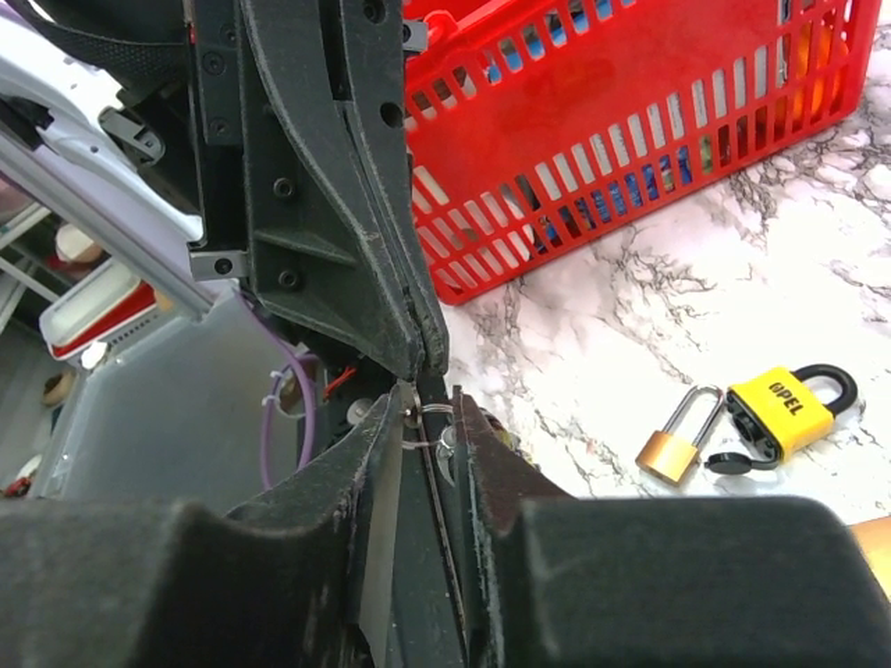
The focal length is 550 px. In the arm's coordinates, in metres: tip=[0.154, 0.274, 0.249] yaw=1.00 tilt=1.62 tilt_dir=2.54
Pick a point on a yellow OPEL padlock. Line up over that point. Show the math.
Yellow OPEL padlock: pixel (777, 416)
Where the gripper would land: (632, 629)
Gap right in the picture ≈ 0.111 m
Gap up in the picture ≈ 0.088 m
Picture right, in the arm's axes = (cos(yaw), sin(yaw)) = (cos(1.00), sin(1.00)) = (0.540, 0.841)
Picture up, in the arm's axes = (-sin(yaw), cos(yaw)) = (-0.841, 0.540)
Move = gap right * picture right + gap up * picture up = 0.111 * (0.540, 0.841) + 0.088 * (-0.841, 0.540) = (-0.014, 0.141) m
Target = tip + move = (0.154, 0.274) + (-0.014, 0.141) = (0.140, 0.415) m
Length of the move = sqrt((-0.014)^2 + 0.141^2) = 0.142 m
Lined up already (within 0.02 m)? 0.142 >= 0.02, so no
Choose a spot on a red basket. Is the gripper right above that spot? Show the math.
Red basket: pixel (561, 118)
Where the gripper would land: (632, 629)
Gap right in the picture ≈ 0.055 m (measured in the arm's xy plane; from this camera angle, the point appears left of the landing spot)
Gap up in the picture ≈ 0.294 m
Picture right, in the arm's axes = (cos(yaw), sin(yaw)) = (cos(1.00), sin(1.00)) = (0.540, 0.841)
Picture up, in the arm's axes = (-sin(yaw), cos(yaw)) = (-0.841, 0.540)
Move = gap right * picture right + gap up * picture up = 0.055 * (0.540, 0.841) + 0.294 * (-0.841, 0.540) = (-0.218, 0.205) m
Target = tip + move = (0.154, 0.274) + (-0.218, 0.205) = (-0.064, 0.479) m
Length of the move = sqrt((-0.218)^2 + 0.205^2) = 0.299 m
Lined up (within 0.02 m)? 0.299 >= 0.02, so no
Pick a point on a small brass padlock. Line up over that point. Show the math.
Small brass padlock: pixel (670, 455)
Where the gripper would land: (632, 629)
Gap right in the picture ≈ 0.049 m
Gap up in the picture ≈ 0.088 m
Picture right, in the arm's axes = (cos(yaw), sin(yaw)) = (cos(1.00), sin(1.00)) = (0.540, 0.841)
Picture up, in the arm's axes = (-sin(yaw), cos(yaw)) = (-0.841, 0.540)
Move = gap right * picture right + gap up * picture up = 0.049 * (0.540, 0.841) + 0.088 * (-0.841, 0.540) = (-0.048, 0.089) m
Target = tip + move = (0.154, 0.274) + (-0.048, 0.089) = (0.106, 0.363) m
Length of the move = sqrt((-0.048)^2 + 0.089^2) = 0.101 m
Lined up already (within 0.02 m)? 0.101 >= 0.02, so no
